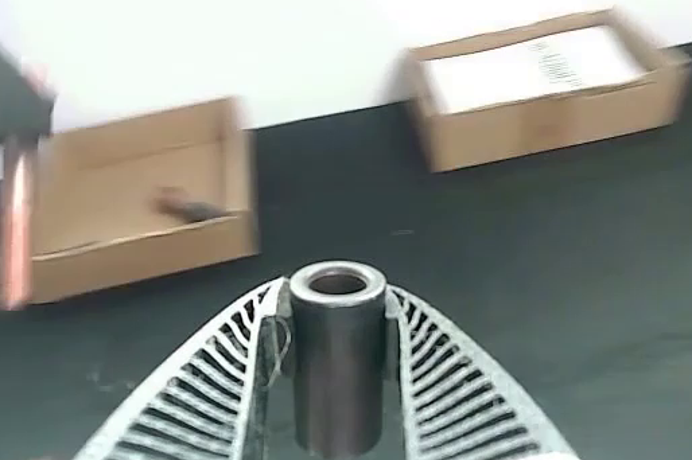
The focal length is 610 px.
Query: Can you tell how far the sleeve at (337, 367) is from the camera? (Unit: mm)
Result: 125 millimetres
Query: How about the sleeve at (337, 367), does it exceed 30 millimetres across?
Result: no
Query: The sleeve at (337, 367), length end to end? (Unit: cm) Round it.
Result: 4 centimetres
